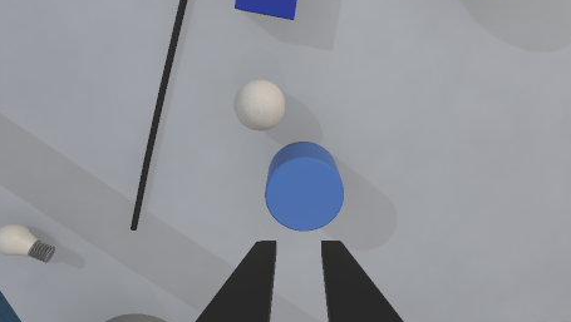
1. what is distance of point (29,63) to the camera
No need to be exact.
275 mm
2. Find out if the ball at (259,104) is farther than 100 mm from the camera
yep
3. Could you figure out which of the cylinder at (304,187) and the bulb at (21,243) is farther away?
the bulb
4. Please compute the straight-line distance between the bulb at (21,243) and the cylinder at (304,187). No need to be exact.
192 mm
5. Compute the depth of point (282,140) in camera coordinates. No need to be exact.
286 mm
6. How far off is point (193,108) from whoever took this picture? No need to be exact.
281 mm
